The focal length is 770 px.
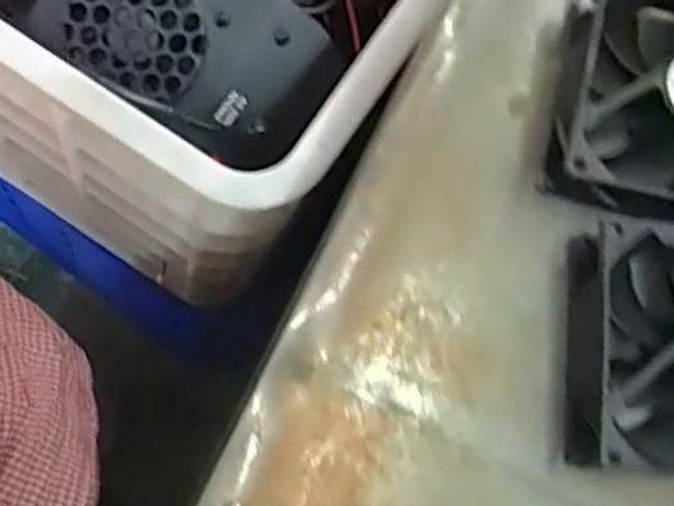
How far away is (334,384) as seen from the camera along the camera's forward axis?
0.30 metres

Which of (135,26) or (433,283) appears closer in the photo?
(433,283)

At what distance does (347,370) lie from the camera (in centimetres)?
30.3

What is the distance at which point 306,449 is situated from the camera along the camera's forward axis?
0.965 feet

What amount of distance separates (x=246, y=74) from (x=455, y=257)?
0.793 feet

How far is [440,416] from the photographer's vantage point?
1.010 ft

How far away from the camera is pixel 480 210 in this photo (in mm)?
332

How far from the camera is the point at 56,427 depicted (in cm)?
39.6

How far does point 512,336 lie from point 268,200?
14.1 cm

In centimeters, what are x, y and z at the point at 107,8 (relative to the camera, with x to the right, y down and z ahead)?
(-14.7, -15.5, 48.2)

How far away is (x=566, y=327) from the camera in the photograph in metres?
0.33

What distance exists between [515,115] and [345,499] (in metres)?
0.17

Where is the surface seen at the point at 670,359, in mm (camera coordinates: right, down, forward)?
(115, 40, 308)

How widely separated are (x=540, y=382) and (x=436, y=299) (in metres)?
0.05

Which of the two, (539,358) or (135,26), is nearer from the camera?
(539,358)

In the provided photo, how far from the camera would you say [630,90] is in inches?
13.00

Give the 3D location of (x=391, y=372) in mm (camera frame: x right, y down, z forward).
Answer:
(19, 47, 307)

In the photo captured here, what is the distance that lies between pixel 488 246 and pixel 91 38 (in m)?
0.30

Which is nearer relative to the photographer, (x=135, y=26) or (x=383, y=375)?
(x=383, y=375)

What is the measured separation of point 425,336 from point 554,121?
0.11 metres

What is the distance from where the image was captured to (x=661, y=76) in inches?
13.17
